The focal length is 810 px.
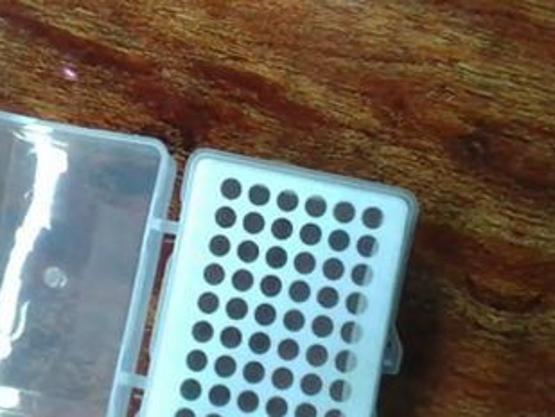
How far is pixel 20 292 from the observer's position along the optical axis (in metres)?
0.339

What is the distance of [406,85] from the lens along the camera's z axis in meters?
0.360

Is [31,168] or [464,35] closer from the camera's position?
[31,168]

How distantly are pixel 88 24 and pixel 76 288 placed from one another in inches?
4.51

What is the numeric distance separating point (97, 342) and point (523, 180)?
19.6cm

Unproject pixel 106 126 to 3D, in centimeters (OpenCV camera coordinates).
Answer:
(-7.4, -3.5, 34.7)

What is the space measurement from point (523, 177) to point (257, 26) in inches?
5.21

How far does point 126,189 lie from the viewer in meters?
0.345

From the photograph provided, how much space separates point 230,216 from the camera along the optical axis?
29.3cm

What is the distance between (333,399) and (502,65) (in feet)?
0.550

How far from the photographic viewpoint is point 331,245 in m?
0.296

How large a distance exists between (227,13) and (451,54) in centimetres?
9.9

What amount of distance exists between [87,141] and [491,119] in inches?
6.90

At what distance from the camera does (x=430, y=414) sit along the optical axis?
35.4 centimetres

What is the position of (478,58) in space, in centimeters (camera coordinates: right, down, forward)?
(8.7, -6.5, 36.4)

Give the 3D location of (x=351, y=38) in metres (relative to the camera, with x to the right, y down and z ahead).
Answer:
(0.032, -0.074, 0.359)

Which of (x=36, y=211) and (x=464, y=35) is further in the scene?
(x=464, y=35)

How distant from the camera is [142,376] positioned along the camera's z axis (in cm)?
30.4

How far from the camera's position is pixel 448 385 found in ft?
1.166

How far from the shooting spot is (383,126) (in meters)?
0.358
